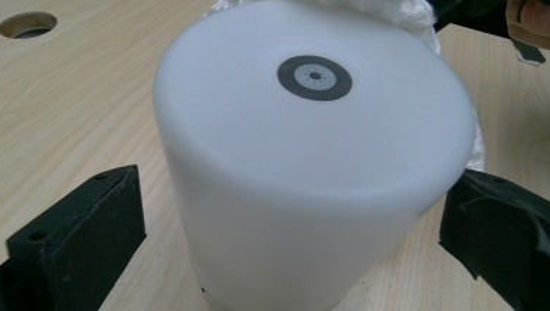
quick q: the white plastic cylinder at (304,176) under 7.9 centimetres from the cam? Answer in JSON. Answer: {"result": true}
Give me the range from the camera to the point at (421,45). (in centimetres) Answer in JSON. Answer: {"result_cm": 9.4}
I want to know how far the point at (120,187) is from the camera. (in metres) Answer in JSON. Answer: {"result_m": 0.077}
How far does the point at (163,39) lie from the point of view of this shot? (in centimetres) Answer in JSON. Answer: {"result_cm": 29.5}
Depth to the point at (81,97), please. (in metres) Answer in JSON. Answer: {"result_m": 0.236}
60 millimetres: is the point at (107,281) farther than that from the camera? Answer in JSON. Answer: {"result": true}
